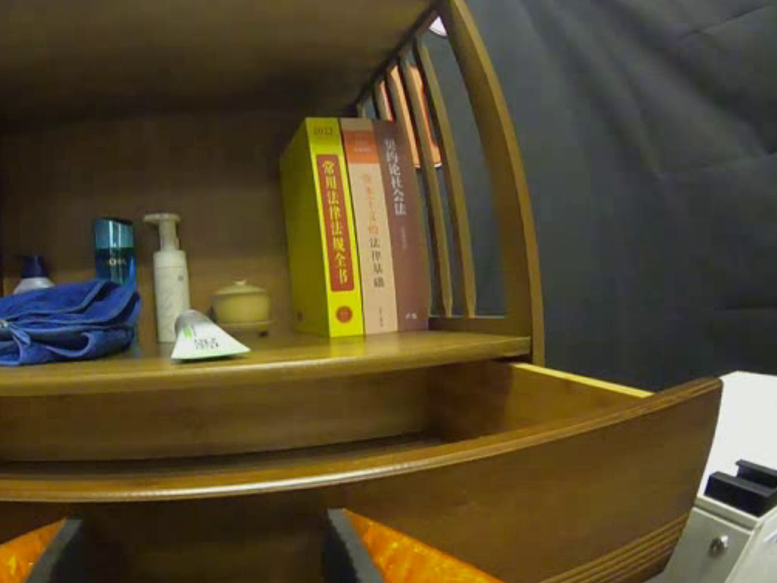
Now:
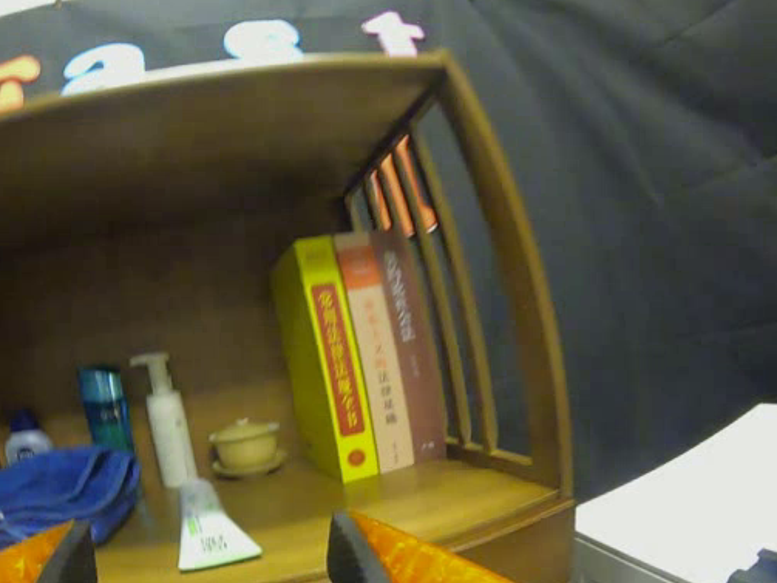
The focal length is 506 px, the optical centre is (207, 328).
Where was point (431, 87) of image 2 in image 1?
[435, 3]
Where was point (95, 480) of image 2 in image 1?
[98, 302]
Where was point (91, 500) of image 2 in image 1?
[94, 314]
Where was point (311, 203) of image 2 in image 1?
[325, 106]
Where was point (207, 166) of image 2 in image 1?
[237, 51]
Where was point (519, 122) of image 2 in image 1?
[536, 86]
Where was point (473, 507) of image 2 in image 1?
[446, 340]
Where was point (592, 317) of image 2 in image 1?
[584, 273]
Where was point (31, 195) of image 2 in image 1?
[80, 60]
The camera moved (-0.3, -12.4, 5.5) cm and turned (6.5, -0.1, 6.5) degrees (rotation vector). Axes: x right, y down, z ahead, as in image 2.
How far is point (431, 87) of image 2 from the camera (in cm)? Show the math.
In image 1: (435, 3)
Lens distortion: too large to triangulate
Depth ≈ 36.8 cm
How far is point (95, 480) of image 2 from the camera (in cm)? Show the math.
In image 1: (98, 302)
Lens distortion: too large to triangulate
Depth ≈ 45.2 cm
